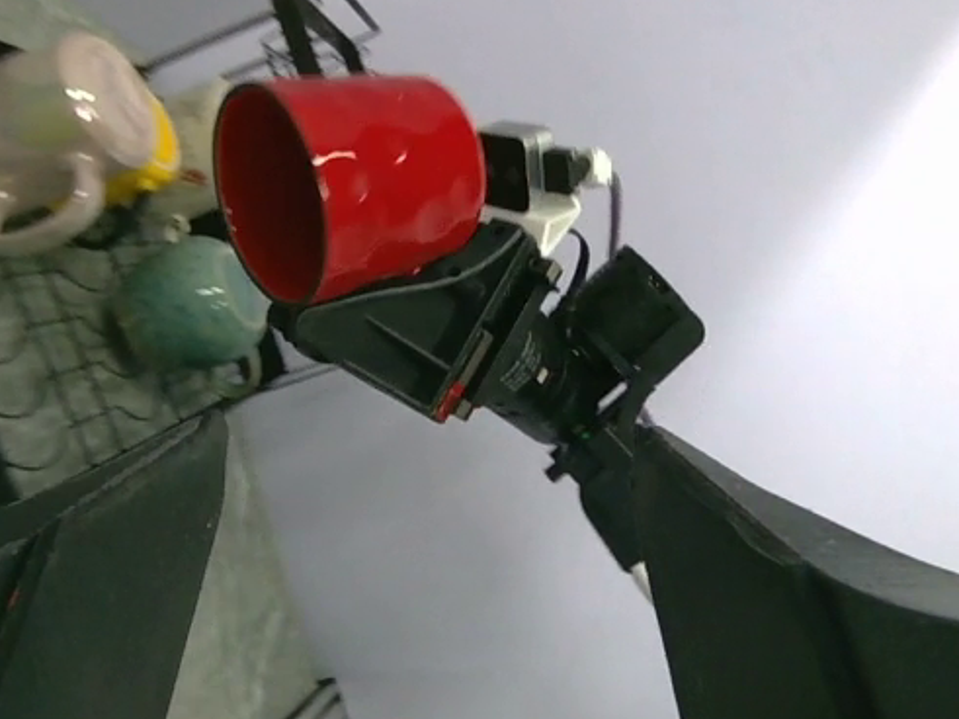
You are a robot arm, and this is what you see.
Q: To get to the rack seen at (12, 385) in this view, which way must the red cup slide, left or right? Answer in JSON.
A: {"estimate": "left"}
Q: Is the red cup farther from or closer to the camera than the rack seen at (12, 385)? State which. Answer in JSON.
A: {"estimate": "closer"}
Q: Which direction on screen, down or up, brings the red cup to the rack seen at (12, 385)? Answer in JSON.
A: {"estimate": "down"}
